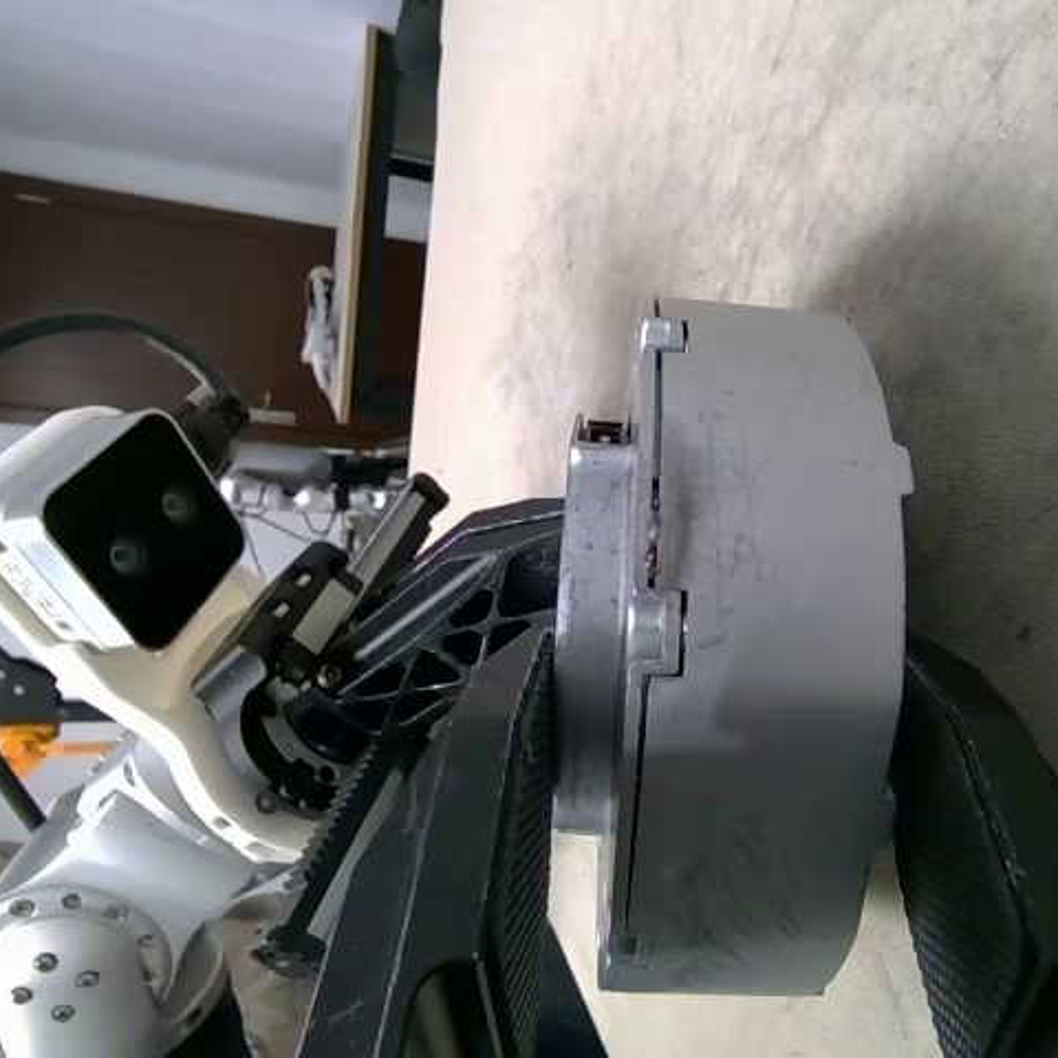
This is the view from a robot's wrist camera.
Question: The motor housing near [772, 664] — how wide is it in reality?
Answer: Approx. 3 centimetres.

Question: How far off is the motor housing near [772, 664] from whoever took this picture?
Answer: Approx. 8 centimetres.

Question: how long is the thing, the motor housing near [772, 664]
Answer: Approx. 7 centimetres.

